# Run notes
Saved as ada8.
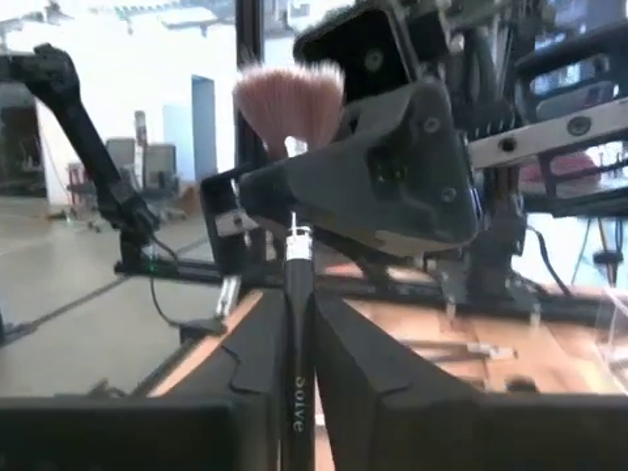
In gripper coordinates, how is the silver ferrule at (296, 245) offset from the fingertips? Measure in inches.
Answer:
0.0 inches left, then 0.6 inches up, then 0.3 inches forward
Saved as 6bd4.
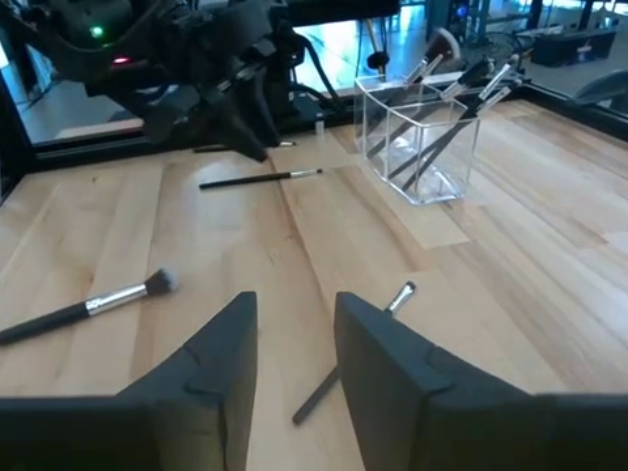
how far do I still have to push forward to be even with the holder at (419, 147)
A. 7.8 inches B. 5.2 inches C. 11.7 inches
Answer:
C
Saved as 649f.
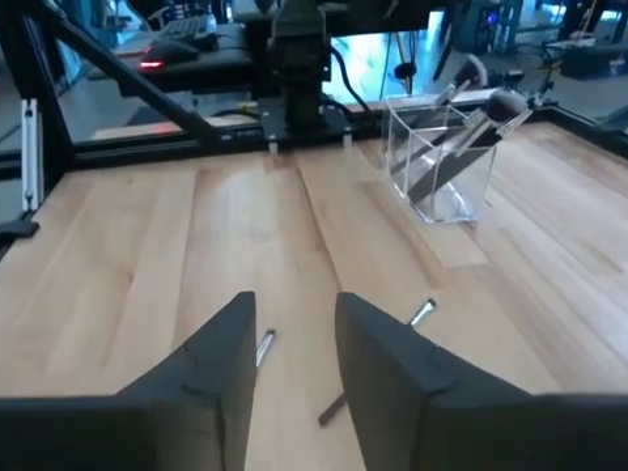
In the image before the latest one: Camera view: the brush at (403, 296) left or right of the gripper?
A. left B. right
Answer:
B
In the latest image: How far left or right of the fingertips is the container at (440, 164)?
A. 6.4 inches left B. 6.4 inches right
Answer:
B
